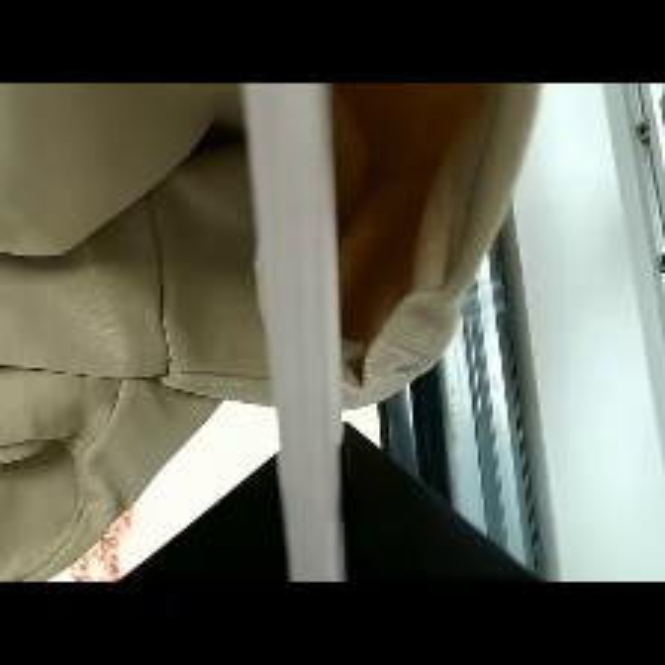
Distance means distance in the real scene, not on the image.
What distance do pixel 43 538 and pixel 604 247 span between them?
27.1 centimetres

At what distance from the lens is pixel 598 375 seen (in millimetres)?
325

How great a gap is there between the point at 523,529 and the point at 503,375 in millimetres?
67

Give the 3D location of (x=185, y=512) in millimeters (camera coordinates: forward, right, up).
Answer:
(278, -49, -66)

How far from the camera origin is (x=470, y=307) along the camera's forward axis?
1.052 ft

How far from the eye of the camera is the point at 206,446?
283 millimetres

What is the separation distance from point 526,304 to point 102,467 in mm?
197

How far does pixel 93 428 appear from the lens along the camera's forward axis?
232mm

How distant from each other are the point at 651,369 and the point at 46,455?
26.5 cm

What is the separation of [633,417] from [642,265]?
73 mm

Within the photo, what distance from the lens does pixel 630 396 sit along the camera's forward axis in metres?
0.327

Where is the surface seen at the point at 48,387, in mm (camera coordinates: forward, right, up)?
(223, -82, -14)

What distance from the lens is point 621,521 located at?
31.7 centimetres

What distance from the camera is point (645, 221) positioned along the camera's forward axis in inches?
13.54

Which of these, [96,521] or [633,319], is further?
[633,319]

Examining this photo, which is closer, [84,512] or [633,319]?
[84,512]

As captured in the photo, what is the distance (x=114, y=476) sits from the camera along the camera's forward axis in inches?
9.65

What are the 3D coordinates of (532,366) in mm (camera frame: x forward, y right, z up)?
(320, 100, -10)

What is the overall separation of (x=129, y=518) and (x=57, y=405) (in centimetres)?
6.8

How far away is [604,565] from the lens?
1.024 feet
